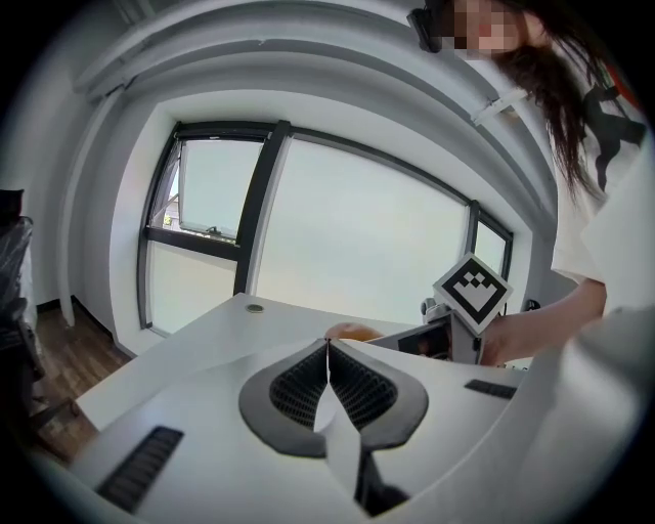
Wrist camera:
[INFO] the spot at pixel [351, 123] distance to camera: 71.0 centimeters
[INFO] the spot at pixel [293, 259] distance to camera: 95.0 centimeters
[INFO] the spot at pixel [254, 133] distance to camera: 77.8 centimeters
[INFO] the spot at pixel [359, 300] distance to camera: 103.4 centimeters
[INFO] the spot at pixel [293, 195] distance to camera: 91.2 centimeters
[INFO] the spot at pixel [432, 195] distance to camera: 103.8 centimeters
